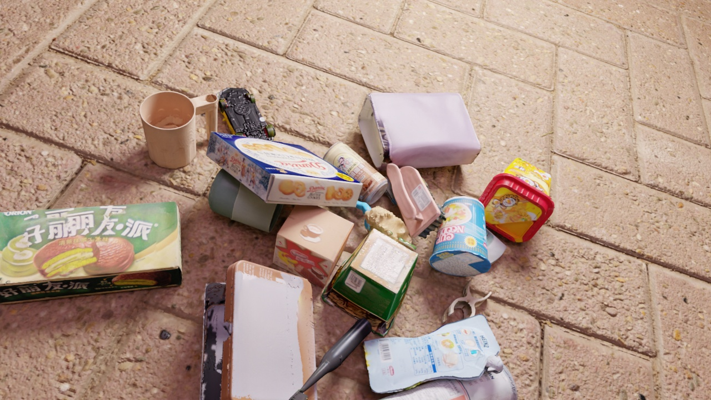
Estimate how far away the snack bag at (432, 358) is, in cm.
72.0
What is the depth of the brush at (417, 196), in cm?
86.0
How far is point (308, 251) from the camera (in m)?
0.746
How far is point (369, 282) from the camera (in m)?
0.716
